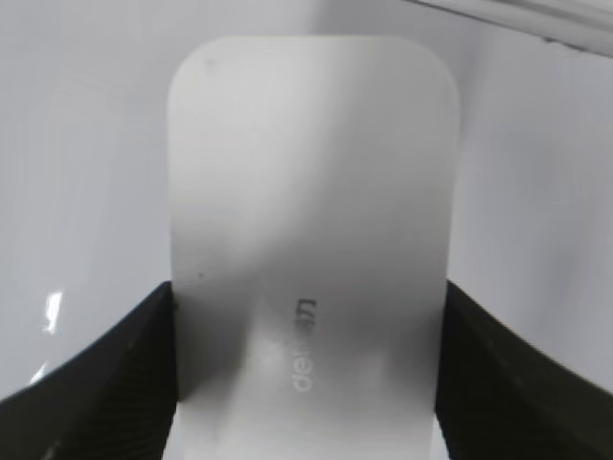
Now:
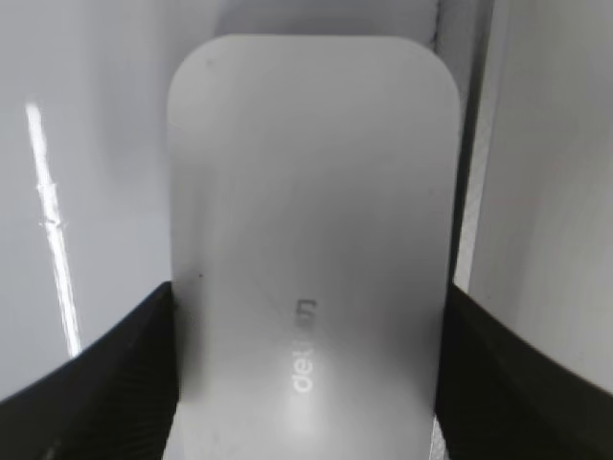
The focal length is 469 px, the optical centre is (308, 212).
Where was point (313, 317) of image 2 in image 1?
moved
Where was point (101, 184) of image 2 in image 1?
hidden
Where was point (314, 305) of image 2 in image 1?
moved
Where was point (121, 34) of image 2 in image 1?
[564, 279]
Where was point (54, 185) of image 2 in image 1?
hidden
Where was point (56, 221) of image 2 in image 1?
hidden
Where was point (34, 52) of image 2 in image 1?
[504, 272]
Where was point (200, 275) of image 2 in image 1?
moved
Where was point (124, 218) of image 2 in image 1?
hidden
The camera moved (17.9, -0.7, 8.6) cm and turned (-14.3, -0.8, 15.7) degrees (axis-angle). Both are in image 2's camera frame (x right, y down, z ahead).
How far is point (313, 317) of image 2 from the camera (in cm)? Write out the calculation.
Match in image 1: it moved, so can't triangulate
Depth: about 10.3 cm
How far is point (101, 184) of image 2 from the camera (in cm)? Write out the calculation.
Match in image 1: hidden, so can't triangulate
Depth: about 15.6 cm
